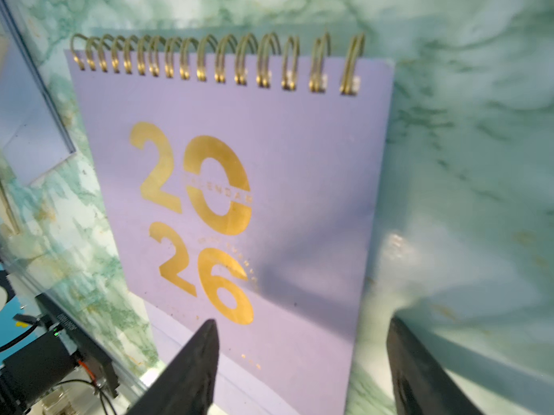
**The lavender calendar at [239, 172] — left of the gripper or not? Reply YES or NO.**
YES

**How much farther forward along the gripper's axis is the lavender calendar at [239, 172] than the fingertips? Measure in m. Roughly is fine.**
0.03 meters

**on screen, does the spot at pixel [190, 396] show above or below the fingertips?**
below

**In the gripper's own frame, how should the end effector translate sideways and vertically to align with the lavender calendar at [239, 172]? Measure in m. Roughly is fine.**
0.02 meters to the left; 0.05 meters up

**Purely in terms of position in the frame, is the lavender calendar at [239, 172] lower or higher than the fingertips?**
higher

